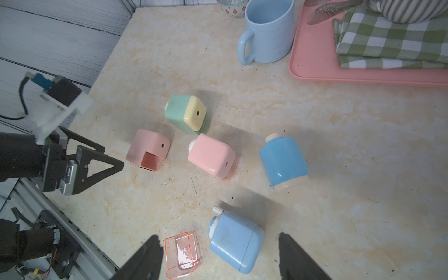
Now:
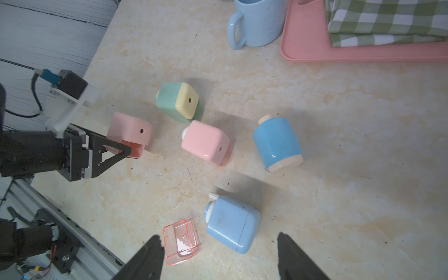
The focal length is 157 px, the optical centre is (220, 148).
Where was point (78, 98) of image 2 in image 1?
moved
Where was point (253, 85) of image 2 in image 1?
[260, 100]
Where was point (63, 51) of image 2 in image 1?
[77, 57]
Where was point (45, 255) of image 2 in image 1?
[45, 258]
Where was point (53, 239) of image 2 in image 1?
[54, 242]
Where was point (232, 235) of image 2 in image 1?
[236, 254]
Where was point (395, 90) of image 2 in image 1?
[403, 114]
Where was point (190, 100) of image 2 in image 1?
[198, 113]
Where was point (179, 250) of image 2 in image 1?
[180, 263]
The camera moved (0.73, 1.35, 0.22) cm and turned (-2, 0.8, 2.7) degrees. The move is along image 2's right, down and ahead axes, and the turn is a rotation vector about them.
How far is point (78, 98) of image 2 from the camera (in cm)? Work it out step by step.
In image 1: it moved, so can't triangulate
Estimated depth ~ 23.3 cm
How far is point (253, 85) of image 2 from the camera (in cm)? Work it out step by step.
In image 1: (260, 100)
Lens distortion: small
Without the rotation = (260, 100) rotated by (2, -0.8, -2.7) degrees = (256, 92)
Shift in y = 92 - 85 = 7 px, too small to triangulate
Estimated depth ~ 33.6 cm
